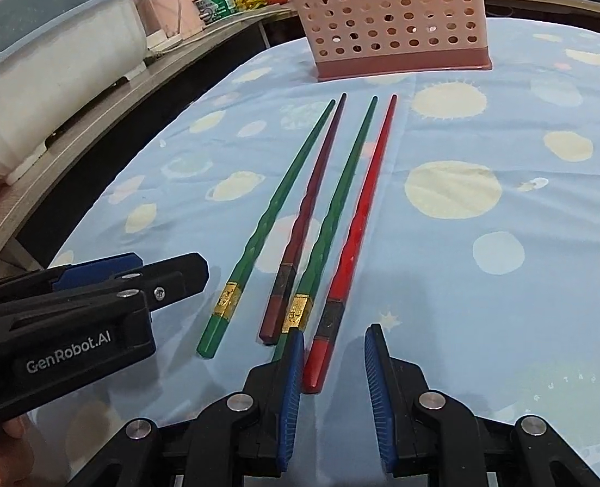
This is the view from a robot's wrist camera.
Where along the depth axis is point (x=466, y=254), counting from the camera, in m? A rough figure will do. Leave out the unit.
0.14

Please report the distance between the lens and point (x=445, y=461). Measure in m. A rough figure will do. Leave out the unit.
0.05

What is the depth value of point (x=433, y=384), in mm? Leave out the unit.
107

